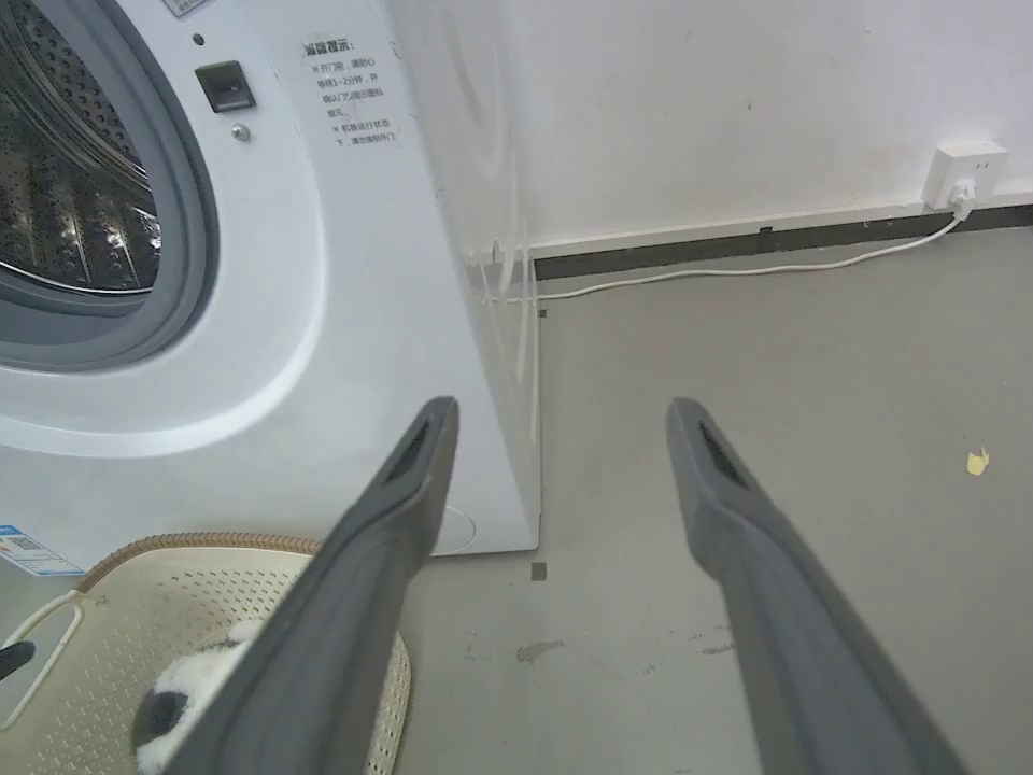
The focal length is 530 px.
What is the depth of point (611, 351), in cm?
78.7
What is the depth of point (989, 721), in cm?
41.3
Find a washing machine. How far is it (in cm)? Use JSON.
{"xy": [198, 262], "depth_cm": 32.6}
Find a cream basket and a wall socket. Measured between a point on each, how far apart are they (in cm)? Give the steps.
Cream basket: pixel (155, 604), depth ~ 49.2 cm
Wall socket: pixel (963, 159), depth ~ 76.6 cm
Gap in the image plane ~ 113.8 cm
Depth gap = 76.6 - 49.2 = 27.4 cm
Total distance = sqrt(gap in the image plane**2 + depth gap**2) = sqrt(113.8**2 + 27.4**2) = 117.1 cm
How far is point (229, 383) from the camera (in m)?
0.397
